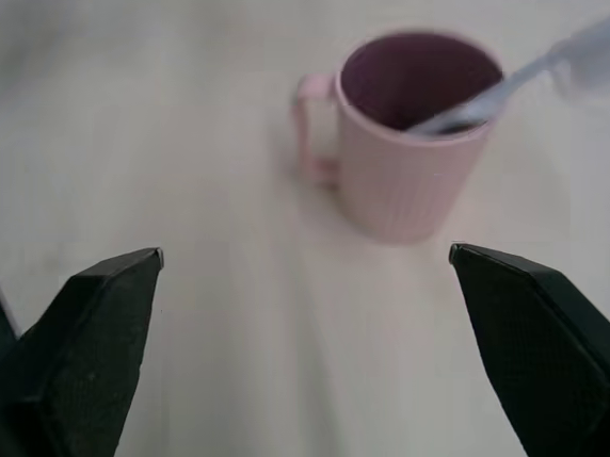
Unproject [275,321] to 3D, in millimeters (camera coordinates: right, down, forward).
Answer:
(-17, 55, 249)

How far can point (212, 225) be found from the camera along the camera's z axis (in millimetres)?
282

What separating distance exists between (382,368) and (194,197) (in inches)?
6.59

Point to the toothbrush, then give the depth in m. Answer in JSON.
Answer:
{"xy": [511, 84], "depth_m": 0.196}

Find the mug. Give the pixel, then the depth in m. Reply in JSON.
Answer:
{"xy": [411, 172], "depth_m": 0.212}

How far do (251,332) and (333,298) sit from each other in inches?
2.07

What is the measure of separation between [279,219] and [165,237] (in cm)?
7.7

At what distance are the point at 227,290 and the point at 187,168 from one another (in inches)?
4.06

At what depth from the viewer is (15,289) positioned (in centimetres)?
26.8

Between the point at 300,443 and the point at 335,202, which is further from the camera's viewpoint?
the point at 335,202

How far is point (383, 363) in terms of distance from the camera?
0.234 metres

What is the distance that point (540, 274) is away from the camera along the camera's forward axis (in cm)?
7.5

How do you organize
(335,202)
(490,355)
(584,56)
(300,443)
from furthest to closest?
(335,202) > (300,443) > (584,56) > (490,355)

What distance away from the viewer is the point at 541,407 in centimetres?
7.0

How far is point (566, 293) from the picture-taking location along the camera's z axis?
7.1 cm

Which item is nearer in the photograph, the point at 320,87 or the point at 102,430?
the point at 102,430

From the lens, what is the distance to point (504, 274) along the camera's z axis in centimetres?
8.1

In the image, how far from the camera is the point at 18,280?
271 mm

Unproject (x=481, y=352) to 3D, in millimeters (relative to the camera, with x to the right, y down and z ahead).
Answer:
(38, 26, 91)
